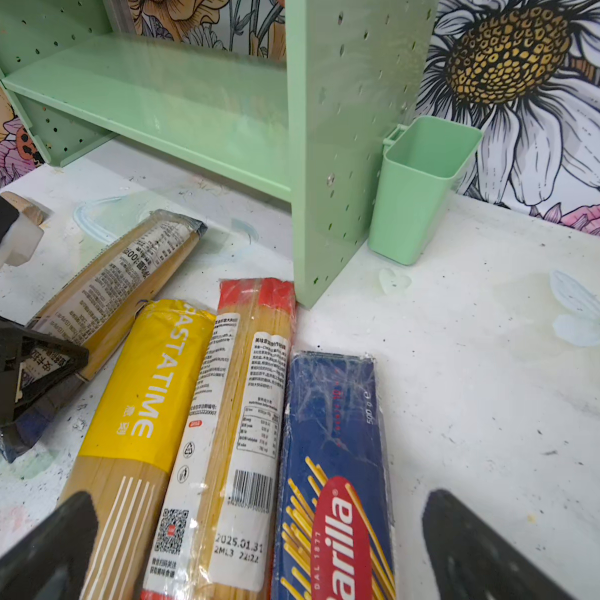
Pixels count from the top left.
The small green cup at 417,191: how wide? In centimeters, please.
About 6.1 centimeters.
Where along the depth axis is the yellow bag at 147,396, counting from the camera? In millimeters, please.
It's about 263 millimeters away.
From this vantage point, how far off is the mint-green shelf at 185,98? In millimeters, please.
It's 356 millimeters away.
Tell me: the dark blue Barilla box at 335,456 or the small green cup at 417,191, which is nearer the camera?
The dark blue Barilla box is closest.
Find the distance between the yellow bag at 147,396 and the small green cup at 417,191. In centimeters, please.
Looks like 27.5 centimeters.
